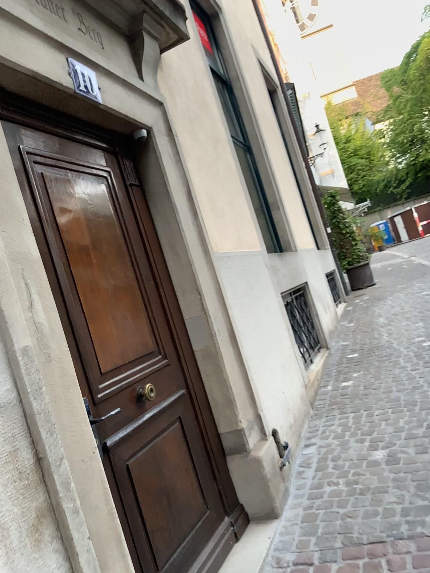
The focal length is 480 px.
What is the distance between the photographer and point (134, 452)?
2.05m

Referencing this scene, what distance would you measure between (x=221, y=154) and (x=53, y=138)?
6.66 ft

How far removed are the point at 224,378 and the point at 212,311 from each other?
0.39 metres

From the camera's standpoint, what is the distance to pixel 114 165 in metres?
2.57

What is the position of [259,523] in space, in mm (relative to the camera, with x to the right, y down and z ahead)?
(239, 1296, 2596)

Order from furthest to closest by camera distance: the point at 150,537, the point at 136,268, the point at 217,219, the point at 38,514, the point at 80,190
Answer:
1. the point at 217,219
2. the point at 136,268
3. the point at 80,190
4. the point at 150,537
5. the point at 38,514

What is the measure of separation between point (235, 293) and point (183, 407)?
40.2 inches

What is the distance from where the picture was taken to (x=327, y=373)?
488 cm

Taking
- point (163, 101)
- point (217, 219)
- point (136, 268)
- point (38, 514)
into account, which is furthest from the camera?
point (217, 219)

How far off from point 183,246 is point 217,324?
1.62 feet

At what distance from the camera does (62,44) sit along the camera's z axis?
82.5 inches

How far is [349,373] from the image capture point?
4625 mm

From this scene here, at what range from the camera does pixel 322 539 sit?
2336 millimetres

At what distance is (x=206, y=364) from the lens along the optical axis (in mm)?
2730

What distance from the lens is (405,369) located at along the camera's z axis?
4.22 m

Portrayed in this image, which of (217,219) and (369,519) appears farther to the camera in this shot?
(217,219)

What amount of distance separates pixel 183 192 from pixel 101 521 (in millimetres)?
1921

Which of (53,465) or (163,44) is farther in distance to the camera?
(163,44)

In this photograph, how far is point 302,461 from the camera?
3.19m

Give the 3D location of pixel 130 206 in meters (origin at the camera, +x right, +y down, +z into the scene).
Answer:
(-0.47, -0.43, 2.61)

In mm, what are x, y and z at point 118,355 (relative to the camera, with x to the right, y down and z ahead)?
(-436, 319, 2152)

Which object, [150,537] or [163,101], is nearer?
[150,537]

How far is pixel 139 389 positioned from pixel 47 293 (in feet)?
2.68
